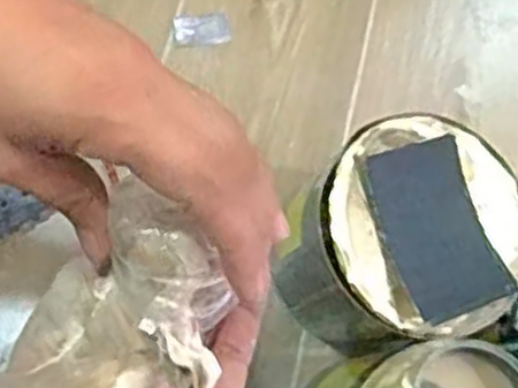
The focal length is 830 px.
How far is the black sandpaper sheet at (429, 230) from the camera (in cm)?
60.2
